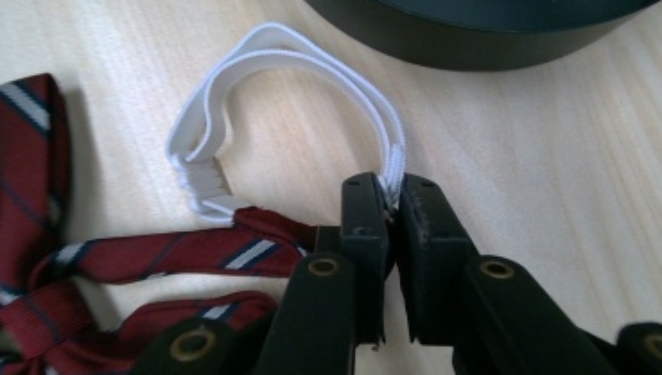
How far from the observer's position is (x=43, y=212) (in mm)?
107

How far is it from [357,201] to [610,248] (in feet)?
0.298

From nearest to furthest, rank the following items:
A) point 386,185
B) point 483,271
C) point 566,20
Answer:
1. point 483,271
2. point 386,185
3. point 566,20

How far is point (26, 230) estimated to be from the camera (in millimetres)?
105

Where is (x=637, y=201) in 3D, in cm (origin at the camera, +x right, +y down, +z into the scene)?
(9.8, 0.5, 11.9)

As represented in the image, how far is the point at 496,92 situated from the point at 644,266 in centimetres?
7.3

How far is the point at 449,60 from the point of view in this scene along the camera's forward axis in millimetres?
113

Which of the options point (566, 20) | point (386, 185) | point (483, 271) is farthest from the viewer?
point (566, 20)

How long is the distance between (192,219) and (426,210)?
0.237ft

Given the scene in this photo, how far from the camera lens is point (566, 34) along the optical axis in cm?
9.7

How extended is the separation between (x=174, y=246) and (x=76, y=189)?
0.122 feet

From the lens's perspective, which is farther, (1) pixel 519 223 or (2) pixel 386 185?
(1) pixel 519 223

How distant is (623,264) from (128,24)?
0.173 metres

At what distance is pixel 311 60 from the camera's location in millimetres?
93

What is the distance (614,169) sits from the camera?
0.119 m

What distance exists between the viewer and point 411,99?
12.1 centimetres

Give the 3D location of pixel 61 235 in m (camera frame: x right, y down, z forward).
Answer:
(-0.081, 0.015, 0.121)

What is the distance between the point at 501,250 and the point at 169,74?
0.117 m

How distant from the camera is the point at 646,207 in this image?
0.119m

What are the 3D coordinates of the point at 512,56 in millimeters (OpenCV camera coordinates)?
(52, -38, 109)

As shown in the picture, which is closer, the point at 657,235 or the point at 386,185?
the point at 386,185

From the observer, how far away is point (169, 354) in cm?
5.5

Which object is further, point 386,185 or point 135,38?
point 135,38
